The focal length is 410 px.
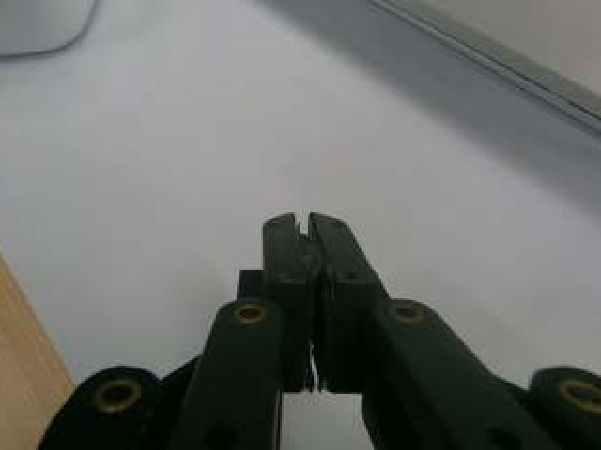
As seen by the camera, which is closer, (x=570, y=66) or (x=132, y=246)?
(x=132, y=246)

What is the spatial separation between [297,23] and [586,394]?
0.235 m

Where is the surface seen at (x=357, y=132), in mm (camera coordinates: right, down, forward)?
(28, -46, 204)

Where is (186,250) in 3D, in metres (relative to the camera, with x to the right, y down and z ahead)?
(-0.050, 0.011, 0.176)

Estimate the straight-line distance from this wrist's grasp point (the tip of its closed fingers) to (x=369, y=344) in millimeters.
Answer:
46

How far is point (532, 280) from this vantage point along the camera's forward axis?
0.170m

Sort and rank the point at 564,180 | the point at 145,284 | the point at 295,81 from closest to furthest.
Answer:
the point at 145,284, the point at 564,180, the point at 295,81

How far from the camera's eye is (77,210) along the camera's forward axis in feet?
0.606

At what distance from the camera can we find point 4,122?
0.207 metres

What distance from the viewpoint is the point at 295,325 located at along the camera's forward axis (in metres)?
0.078

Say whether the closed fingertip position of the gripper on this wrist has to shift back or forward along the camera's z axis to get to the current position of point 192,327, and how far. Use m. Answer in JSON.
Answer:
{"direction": "forward", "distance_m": 0.049}

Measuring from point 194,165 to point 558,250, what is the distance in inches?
6.44

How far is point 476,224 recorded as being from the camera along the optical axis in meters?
0.182

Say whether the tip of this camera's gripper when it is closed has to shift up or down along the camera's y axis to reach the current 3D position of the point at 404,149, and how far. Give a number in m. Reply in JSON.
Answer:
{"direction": "up", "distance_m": 0.043}

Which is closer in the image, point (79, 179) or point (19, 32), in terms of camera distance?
point (79, 179)

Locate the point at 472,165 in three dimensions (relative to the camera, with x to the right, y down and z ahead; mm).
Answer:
(79, -27, 195)

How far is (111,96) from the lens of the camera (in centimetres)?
21.6

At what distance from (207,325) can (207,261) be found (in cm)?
2.8

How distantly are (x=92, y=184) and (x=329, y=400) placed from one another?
5.72 inches

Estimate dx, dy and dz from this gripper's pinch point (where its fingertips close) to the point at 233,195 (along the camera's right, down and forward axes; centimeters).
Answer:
(-3.1, -2.0, 7.5)

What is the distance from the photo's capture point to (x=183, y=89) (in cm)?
21.8

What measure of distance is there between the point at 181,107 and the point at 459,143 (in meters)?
0.141

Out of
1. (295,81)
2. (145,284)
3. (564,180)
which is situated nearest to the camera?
(145,284)

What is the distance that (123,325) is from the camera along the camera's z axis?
162mm

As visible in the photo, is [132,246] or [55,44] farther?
[55,44]

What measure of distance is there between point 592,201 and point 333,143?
11.5cm

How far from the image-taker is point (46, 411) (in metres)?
0.157
